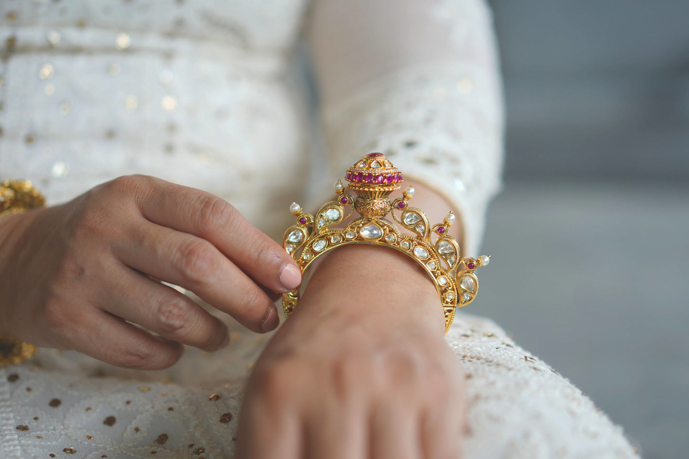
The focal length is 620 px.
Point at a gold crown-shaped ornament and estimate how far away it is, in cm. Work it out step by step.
Position in the image: (384, 233)
Edge pixels: (293, 202), (485, 264)
Apparent span = √((485 − 293)² + (264 − 202)²) = 202 px
True span ≈ 8.8 cm
Distance from the camera = focal length × true span ÷ apparent span = 620 × 8.8 ÷ 202 = 27.0 cm
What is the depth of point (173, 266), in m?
0.239
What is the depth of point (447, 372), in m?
0.209
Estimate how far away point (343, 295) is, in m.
0.236
